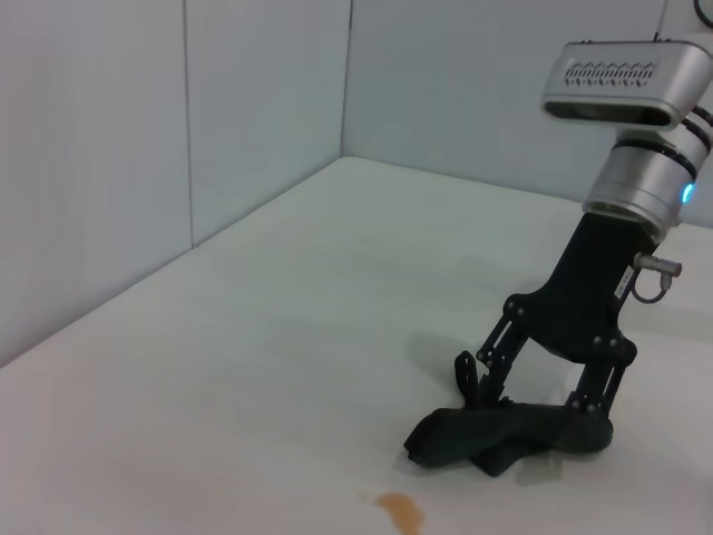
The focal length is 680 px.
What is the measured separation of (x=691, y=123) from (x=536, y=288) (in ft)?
0.929

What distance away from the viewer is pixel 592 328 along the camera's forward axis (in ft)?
1.471

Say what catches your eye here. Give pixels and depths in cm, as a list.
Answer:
- rag (446,436): 44.7 cm

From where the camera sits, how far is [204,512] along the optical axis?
41.2 centimetres

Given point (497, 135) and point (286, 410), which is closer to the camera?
point (286, 410)

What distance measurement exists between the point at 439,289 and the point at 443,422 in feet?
0.846

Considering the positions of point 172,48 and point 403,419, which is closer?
point 403,419

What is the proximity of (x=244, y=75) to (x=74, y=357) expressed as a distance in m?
0.350

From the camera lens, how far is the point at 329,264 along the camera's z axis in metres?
0.719

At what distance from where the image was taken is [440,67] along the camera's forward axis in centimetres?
93.4

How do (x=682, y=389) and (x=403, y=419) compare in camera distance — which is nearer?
(x=403, y=419)

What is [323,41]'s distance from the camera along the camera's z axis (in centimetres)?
88.5

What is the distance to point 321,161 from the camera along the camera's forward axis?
38.75 inches

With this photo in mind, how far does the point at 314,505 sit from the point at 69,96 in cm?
34.8

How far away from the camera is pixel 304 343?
0.583m

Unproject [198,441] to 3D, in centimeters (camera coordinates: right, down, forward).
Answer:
(-10.3, 11.7, 46.6)

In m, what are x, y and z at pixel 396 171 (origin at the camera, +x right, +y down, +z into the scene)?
(0.070, -0.148, 1.009)

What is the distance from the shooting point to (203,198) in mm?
719
